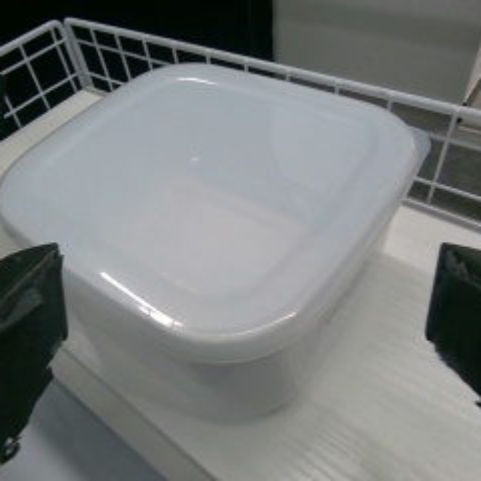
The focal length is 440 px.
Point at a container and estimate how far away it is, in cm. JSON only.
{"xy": [211, 191], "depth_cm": 14.6}
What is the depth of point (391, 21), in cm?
145.6
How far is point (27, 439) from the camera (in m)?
0.362
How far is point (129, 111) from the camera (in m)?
0.185
